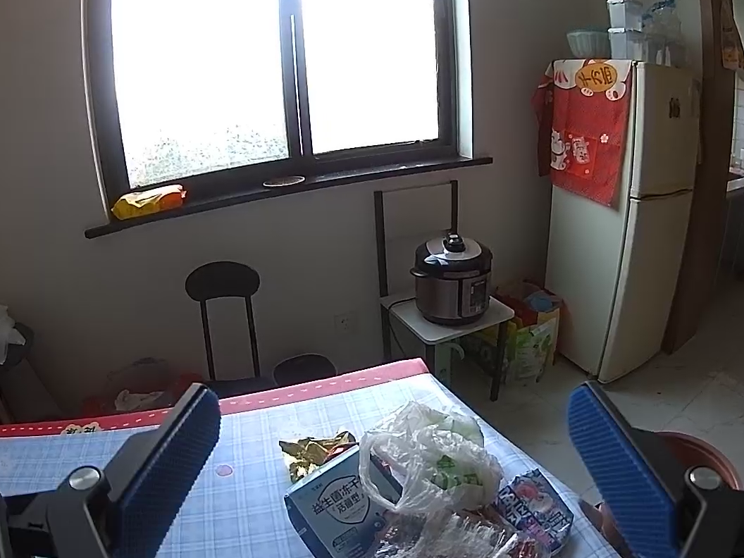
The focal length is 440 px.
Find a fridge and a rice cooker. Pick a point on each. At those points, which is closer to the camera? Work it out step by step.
Fridge: pixel (611, 259), depth: about 158.4 cm
Rice cooker: pixel (451, 269), depth: about 141.8 cm
Compare the depths: 141.8 < 158.4
Closer to the camera: rice cooker
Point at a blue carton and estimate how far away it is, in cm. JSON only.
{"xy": [333, 517], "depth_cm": 45.0}
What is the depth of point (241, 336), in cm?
154.5
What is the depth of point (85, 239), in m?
1.16
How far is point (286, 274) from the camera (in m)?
1.55
